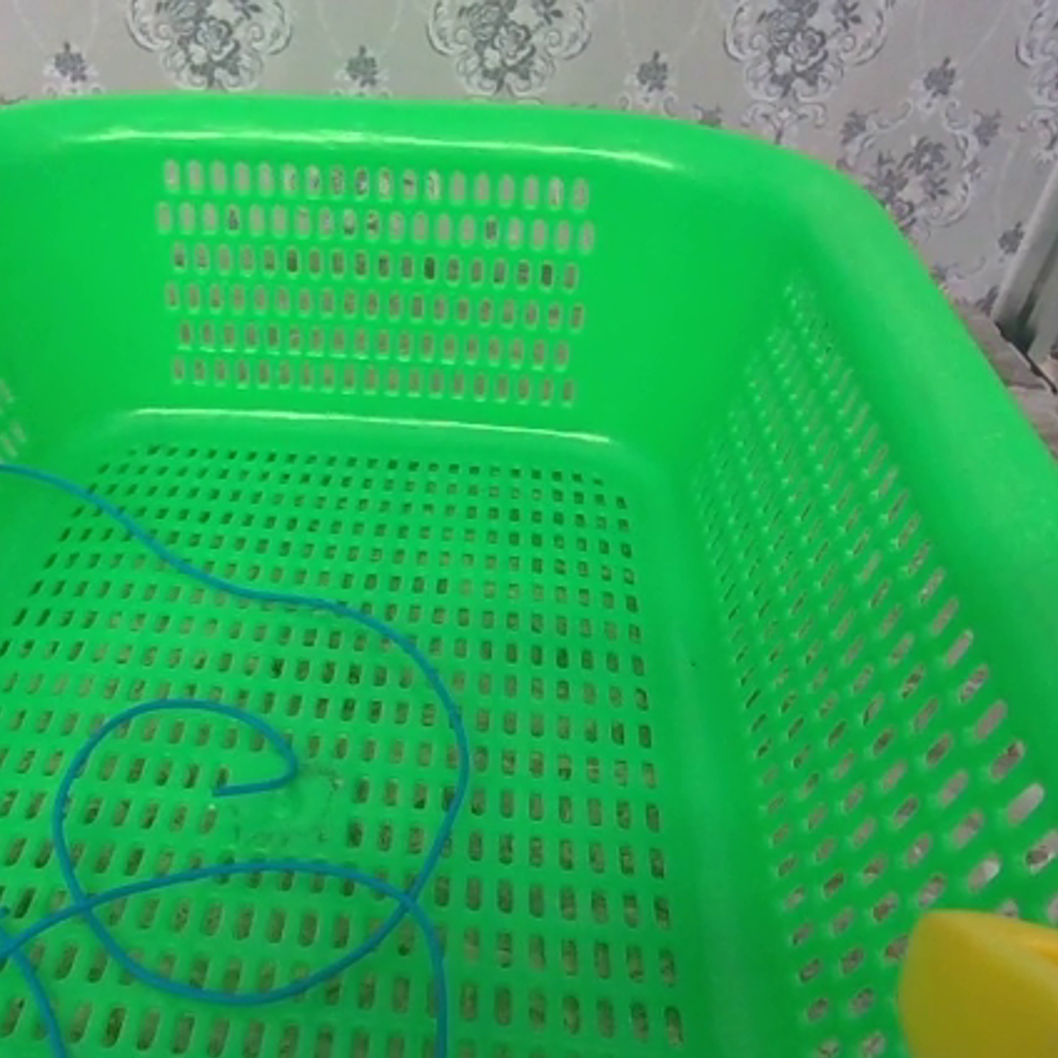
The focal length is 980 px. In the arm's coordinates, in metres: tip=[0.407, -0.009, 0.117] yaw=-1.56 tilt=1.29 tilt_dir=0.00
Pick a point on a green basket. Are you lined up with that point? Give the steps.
Green basket: at (859, 500)
Going straight down, the gripper lands: below the picture
Gap right in the picture ≈ 0.090 m
Gap up in the picture ≈ 0.111 m
Picture right, in the arm's axes = (cos(yaw), sin(yaw)) = (cos(-1.56), sin(-1.56)) = (0.011, -1.000)
Picture up, in the arm's axes = (-sin(yaw), cos(yaw)) = (1.000, 0.011)
Move = gap right · picture right + gap up · picture up = 0.090 · (0.011, -1.000) + 0.111 · (1.000, 0.011) = (0.112, -0.089) m
Goal = tip + move = (0.407, -0.009) + (0.112, -0.089) = (0.519, -0.098) m
Length of the move = √(0.112² + (-0.089)²) = 0.143 m
Lined up (within 0.02 m)? 0.143 ≥ 0.02, so no
